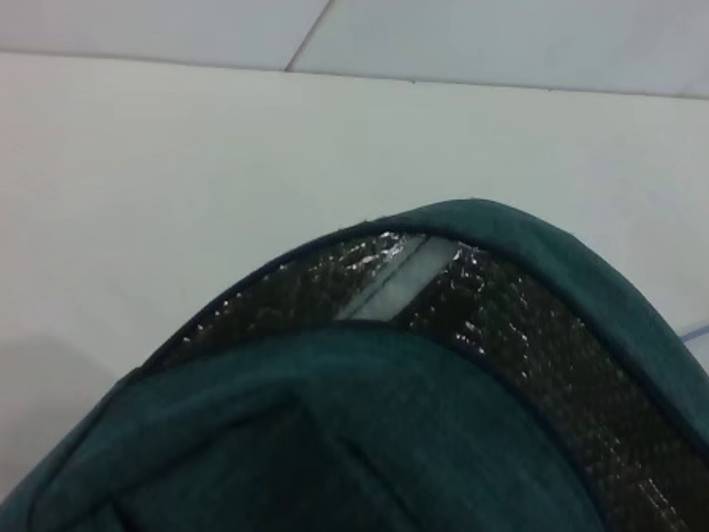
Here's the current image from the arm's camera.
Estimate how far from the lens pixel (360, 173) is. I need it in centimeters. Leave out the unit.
52.8

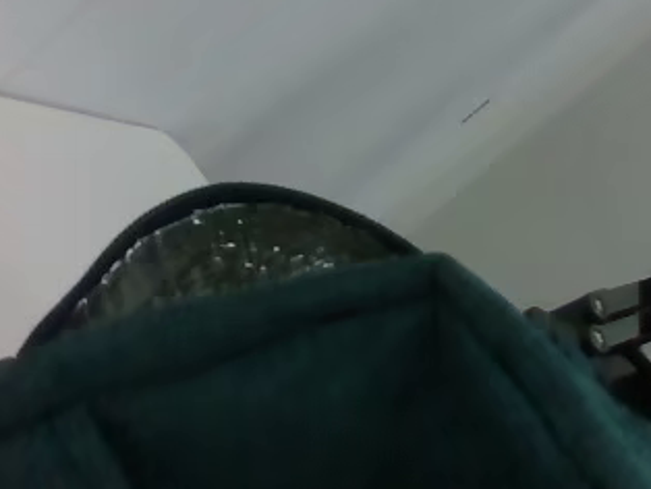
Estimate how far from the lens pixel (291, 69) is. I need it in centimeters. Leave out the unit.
89.0

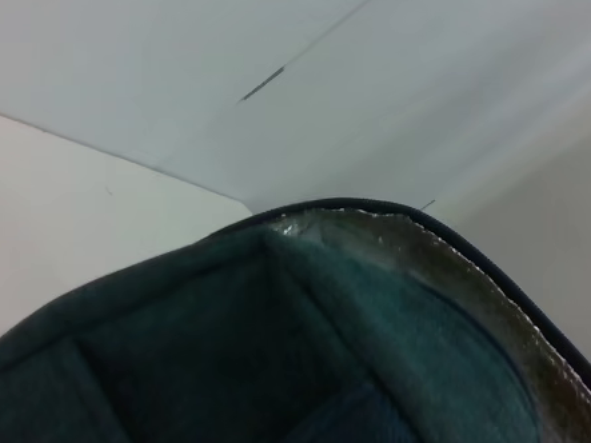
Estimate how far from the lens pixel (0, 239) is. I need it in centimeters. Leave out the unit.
43.9

